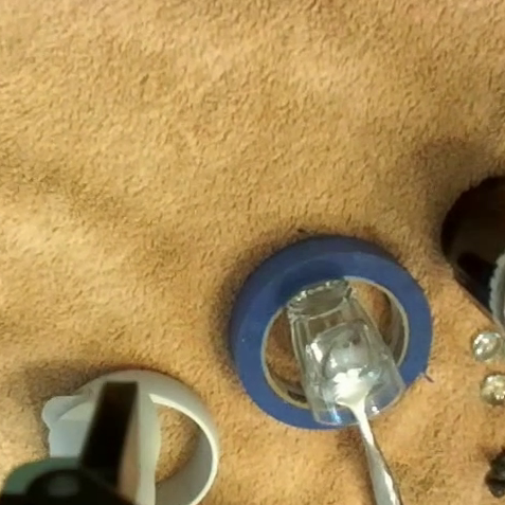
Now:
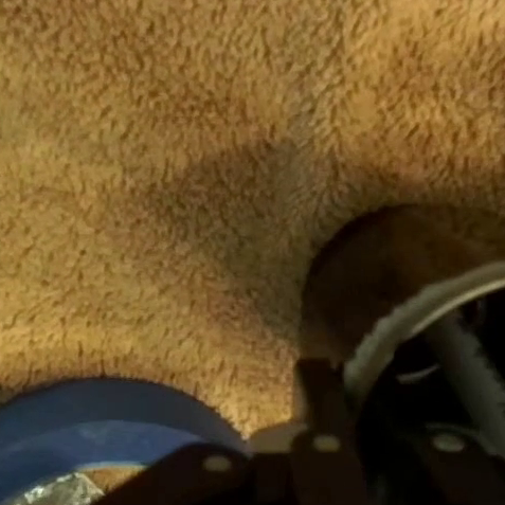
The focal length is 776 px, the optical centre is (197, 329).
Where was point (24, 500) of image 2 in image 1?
[315, 288]
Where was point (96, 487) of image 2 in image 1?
[353, 290]
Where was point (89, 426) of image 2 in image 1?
[358, 255]
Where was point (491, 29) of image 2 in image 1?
out of view
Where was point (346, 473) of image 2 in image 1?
on the gripper
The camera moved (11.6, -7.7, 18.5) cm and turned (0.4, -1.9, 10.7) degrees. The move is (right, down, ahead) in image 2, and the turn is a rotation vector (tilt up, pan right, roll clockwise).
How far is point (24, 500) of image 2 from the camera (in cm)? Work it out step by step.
Same point in image 1: (315, 288)
Lens distortion: small
Without the rotation = (315, 288) rotated by (-0.4, 1.9, -10.7) degrees = (332, 269)
Disparity in x = 332 - 24 = 308 px
Pixels from centre = 332 - 197 = 135 px
Depth = (focal length * move right - pixels from centre * move ahead) / disparity = (776 * 11.6 - 135 * 18.5) / 308 = (9001.6 - 2497.5) / 308 = 6504.1 / 308 = 21.1 cm
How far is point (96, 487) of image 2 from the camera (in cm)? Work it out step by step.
Same point in image 1: (353, 290)
Lens distortion: small
Without the rotation = (353, 290) rotated by (-0.4, 1.9, -10.7) degrees = (370, 264)
Disparity in x = 370 - 96 = 274 px
Pixels from centre = 370 - 197 = 173 px
Depth = (focal length * move right - pixels from centre * move ahead) / disparity = (776 * 11.6 - 173 * 18.5) / 274 = (9001.6 - 3200.5) / 274 = 5801.1 / 274 = 21.2 cm
